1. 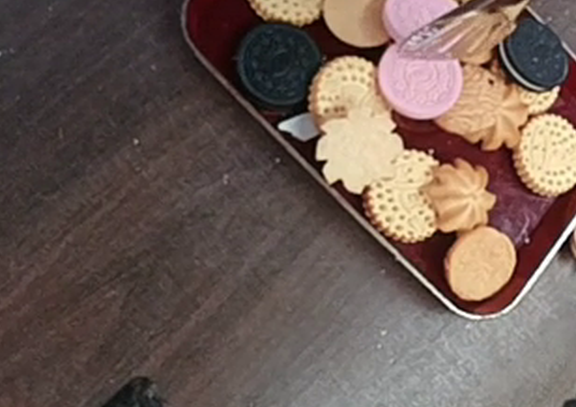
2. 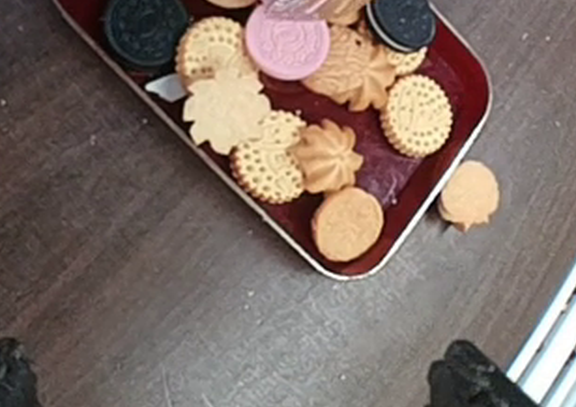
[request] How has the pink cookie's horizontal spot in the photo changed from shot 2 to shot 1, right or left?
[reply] right
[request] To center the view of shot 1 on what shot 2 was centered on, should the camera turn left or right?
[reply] right
